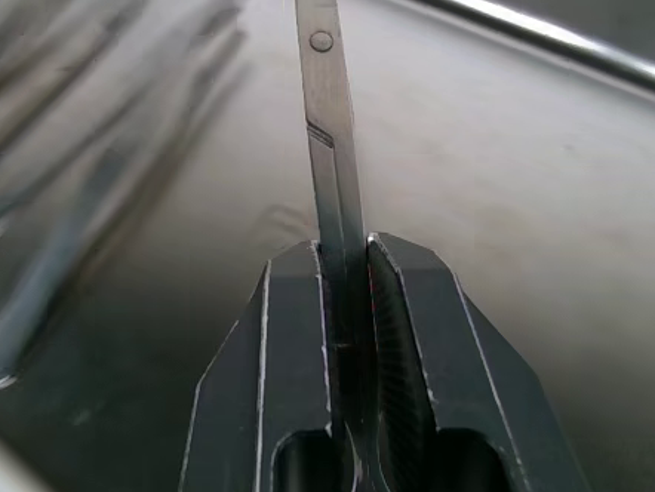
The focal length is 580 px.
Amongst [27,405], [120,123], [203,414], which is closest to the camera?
[203,414]

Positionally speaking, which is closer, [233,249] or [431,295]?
[431,295]

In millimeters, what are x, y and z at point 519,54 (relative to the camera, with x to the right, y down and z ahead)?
(54, -55, 166)

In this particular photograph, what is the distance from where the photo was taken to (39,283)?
5.97 inches

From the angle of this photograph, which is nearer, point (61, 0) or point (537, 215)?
point (537, 215)

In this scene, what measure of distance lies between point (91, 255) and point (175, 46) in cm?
7.8

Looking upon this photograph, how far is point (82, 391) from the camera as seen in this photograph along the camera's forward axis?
0.448 feet

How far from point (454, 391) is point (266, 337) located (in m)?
0.022

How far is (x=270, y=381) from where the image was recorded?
0.063 m

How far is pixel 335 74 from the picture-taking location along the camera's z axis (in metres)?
0.103

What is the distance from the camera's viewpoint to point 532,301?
137mm

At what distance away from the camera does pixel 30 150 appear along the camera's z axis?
0.566 feet

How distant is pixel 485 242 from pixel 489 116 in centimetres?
3.8

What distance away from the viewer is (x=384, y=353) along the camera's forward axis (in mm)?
77

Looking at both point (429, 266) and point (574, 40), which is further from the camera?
point (574, 40)

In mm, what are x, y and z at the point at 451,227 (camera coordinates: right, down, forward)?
(31, -5, 148)

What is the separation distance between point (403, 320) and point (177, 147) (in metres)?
0.117

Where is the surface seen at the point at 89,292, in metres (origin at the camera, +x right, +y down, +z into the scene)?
(-0.063, 0.012, 0.149)

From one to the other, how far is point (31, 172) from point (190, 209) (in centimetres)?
5.4

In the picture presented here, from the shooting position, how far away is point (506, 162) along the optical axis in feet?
0.508

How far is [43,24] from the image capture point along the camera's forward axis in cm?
19.1

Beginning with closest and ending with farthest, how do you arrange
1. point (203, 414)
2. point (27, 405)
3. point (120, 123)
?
point (203, 414) < point (27, 405) < point (120, 123)
